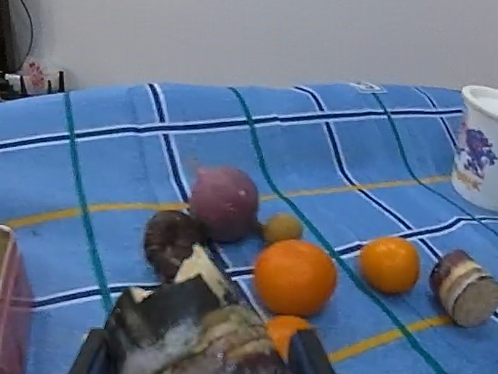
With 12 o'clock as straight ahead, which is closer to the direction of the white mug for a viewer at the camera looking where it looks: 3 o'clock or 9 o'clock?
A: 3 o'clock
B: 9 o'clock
A
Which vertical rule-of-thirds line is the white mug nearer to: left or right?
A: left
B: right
B
